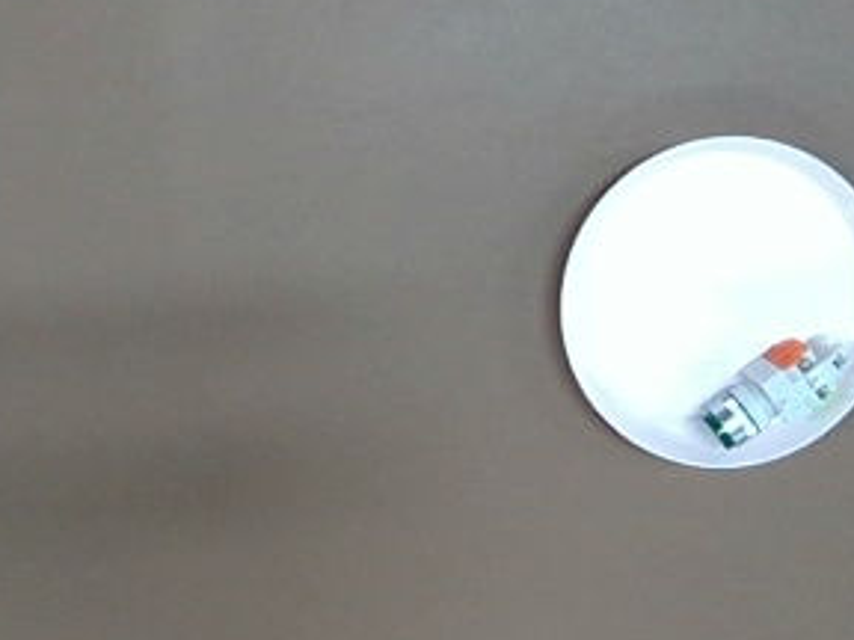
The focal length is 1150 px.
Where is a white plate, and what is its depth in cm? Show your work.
Location: (727, 247)
Opposite edges: (727, 137), (727, 466)
Size in pixels = 466 - 137 = 329 px
True size ≈ 18.3 cm
Depth = focal length · true size / size in pixels = 1150 · 18.3 / 329 = 64.0 cm
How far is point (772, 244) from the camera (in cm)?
63.8
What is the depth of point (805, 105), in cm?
63.3
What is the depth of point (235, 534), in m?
0.658
